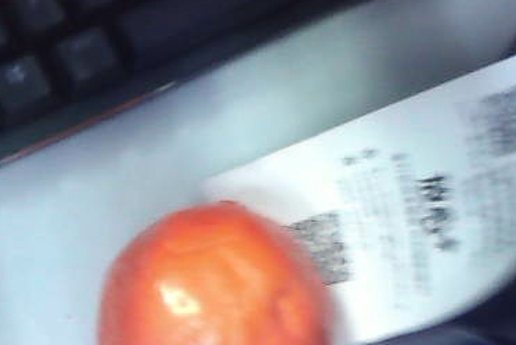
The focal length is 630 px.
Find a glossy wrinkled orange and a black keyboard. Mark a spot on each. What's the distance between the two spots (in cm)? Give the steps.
Glossy wrinkled orange: pixel (213, 322), depth ≈ 17.4 cm
Black keyboard: pixel (10, 24), depth ≈ 20.6 cm
Offset in the image plane ≈ 11.5 cm
Depth offset = 20.6 - 17.4 = 3.2 cm
Distance = √(offset in the image plane² + depth offset²) = √(11.5² + 3.2²) = 11.9 cm
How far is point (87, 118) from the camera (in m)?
0.224
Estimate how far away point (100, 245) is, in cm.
23.8
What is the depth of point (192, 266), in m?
0.178
